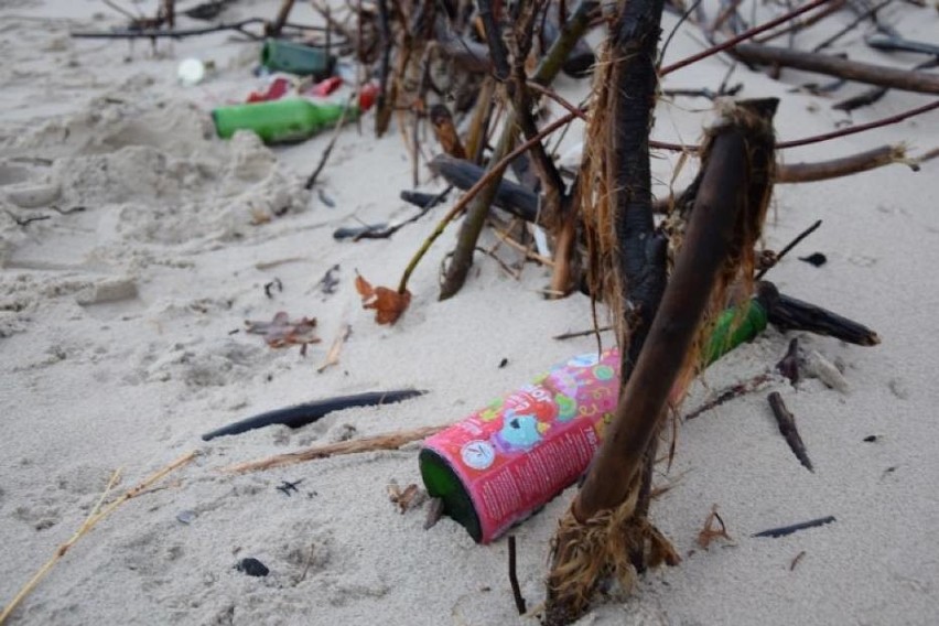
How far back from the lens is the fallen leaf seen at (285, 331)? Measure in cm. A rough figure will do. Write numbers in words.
One hundred forty-six centimetres.
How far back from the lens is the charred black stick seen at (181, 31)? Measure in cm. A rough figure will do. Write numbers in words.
Two hundred forty-four centimetres.
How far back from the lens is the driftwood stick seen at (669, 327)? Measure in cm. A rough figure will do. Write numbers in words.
Eighty-nine centimetres.
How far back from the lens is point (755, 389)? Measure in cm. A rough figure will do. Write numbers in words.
One hundred twenty-three centimetres.
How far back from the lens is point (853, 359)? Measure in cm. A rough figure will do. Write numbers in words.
One hundred twenty-seven centimetres.
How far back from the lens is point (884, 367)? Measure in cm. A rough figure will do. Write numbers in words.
One hundred twenty-six centimetres.
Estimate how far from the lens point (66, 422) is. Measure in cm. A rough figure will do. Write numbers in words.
One hundred twenty-five centimetres.
